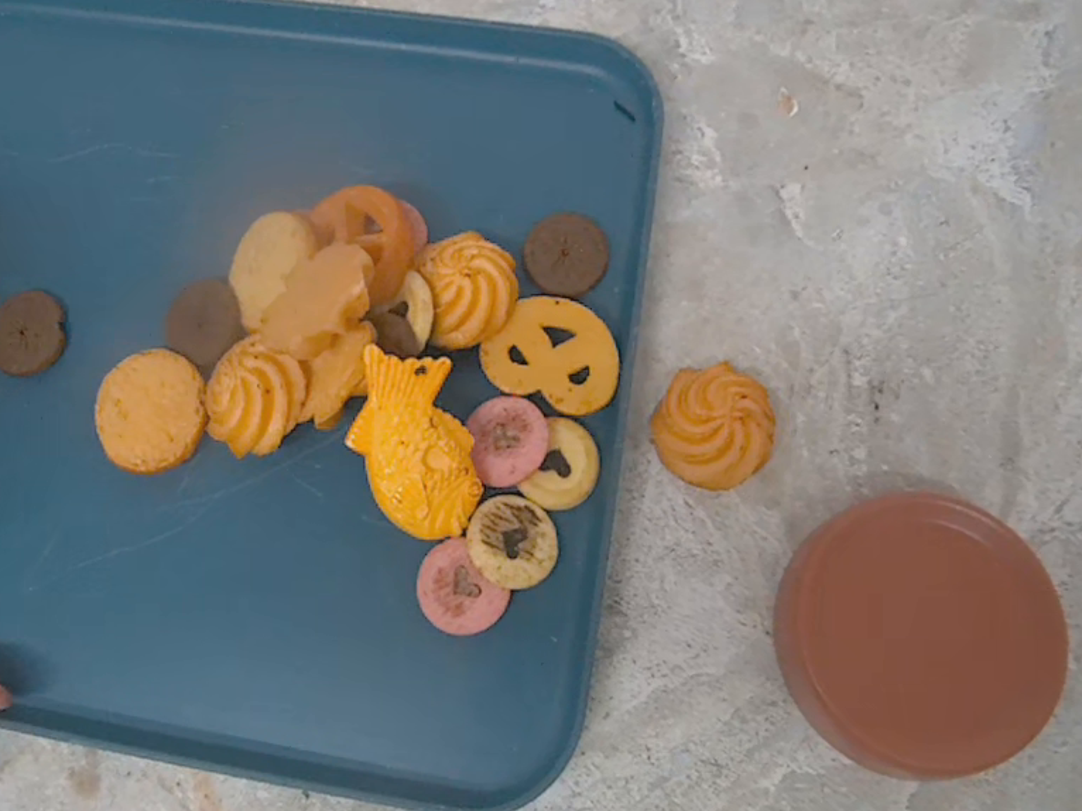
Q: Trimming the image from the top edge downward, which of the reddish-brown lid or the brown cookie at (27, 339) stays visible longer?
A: the reddish-brown lid
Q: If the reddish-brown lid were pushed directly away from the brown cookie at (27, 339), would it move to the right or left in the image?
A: right
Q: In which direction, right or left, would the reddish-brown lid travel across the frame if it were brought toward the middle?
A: left
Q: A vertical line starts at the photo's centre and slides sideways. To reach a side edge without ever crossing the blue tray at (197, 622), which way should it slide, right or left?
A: right
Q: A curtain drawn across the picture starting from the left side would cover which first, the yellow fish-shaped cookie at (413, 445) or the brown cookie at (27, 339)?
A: the brown cookie
